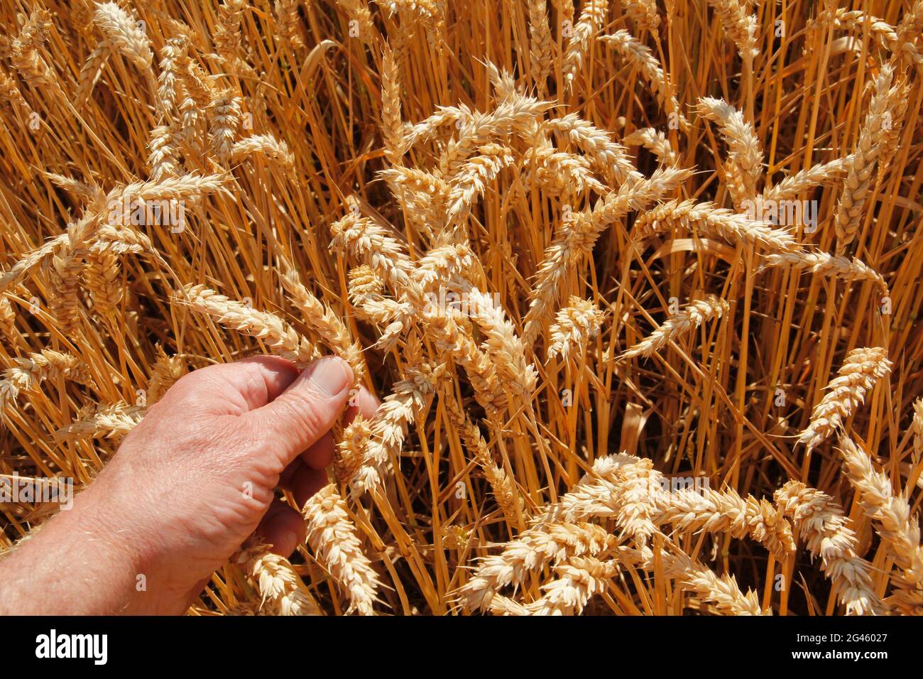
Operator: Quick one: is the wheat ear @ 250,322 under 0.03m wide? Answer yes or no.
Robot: yes
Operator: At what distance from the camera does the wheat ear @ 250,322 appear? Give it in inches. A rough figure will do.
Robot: 19in
